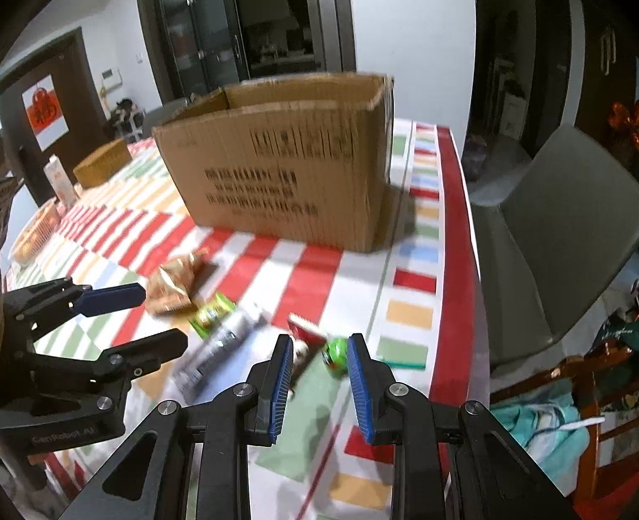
further back: the open cardboard box at (x=283, y=169) or the round green candy at (x=335, y=354) = The open cardboard box.
3D dist the round green candy at (x=335, y=354) to the red packet at (x=306, y=325) = 3.6 centimetres.
depth of the red packet at (x=306, y=325) = 19.2 centimetres.
viewer distance to the surface at (x=459, y=300) = 20.6 centimetres.
depth to the surface at (x=154, y=133) = 20.6 centimetres.
the surface at (x=232, y=199) depth estimate = 25.1 centimetres.
the surface at (x=255, y=114) depth (from camera) = 16.4 centimetres.
depth reading for the surface at (x=448, y=177) = 34.1 centimetres.
